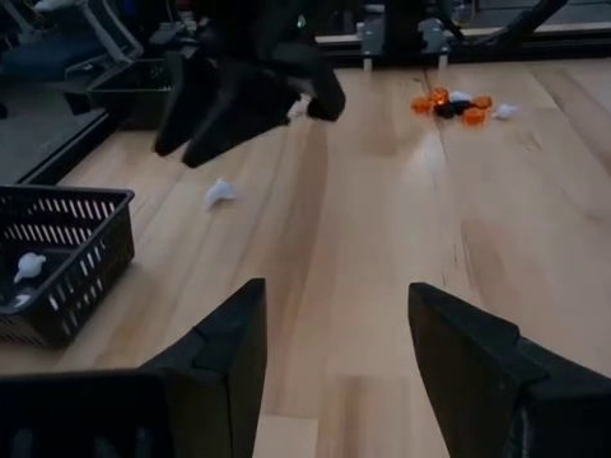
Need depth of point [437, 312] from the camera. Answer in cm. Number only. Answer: 9
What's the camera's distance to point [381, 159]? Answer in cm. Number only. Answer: 40
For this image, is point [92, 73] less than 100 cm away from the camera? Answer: No
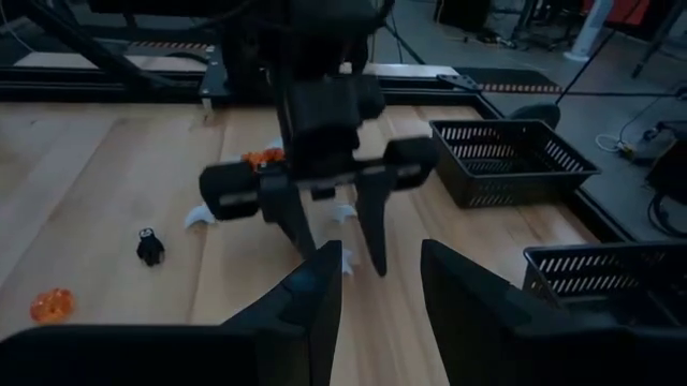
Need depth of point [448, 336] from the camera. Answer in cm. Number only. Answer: 8
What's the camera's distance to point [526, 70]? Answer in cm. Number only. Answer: 317
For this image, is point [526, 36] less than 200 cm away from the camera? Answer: No
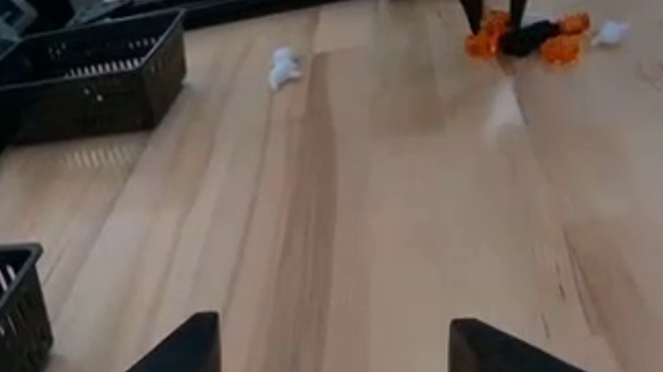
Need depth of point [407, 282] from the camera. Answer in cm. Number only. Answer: 31
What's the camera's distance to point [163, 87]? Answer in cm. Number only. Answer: 51
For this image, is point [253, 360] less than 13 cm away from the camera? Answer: No
